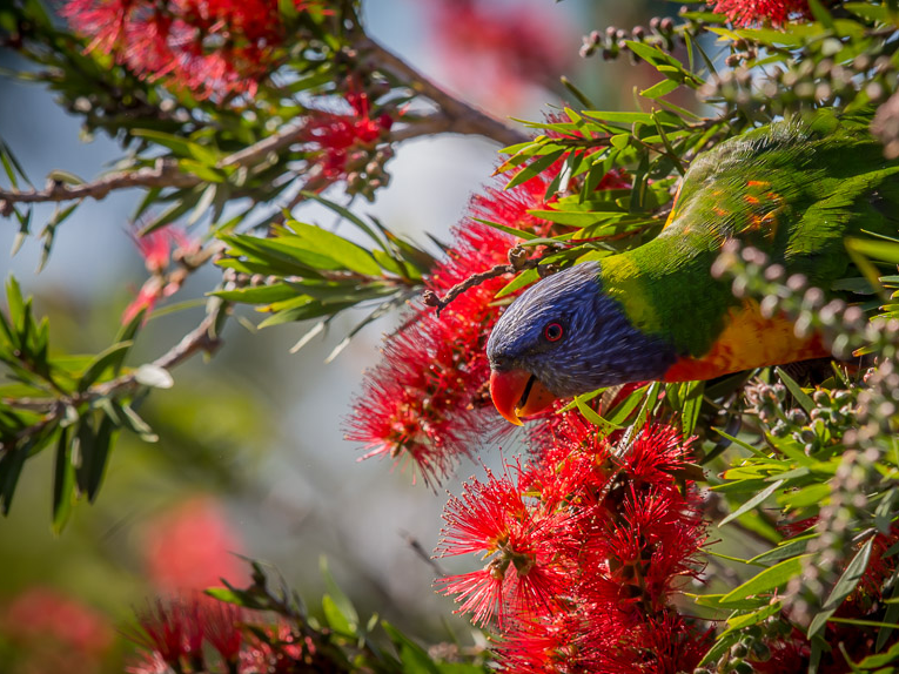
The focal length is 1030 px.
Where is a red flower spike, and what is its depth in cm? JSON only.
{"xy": [449, 346], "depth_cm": 27.7}
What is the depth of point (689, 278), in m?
0.261
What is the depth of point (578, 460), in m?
0.245
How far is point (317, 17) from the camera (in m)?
0.329
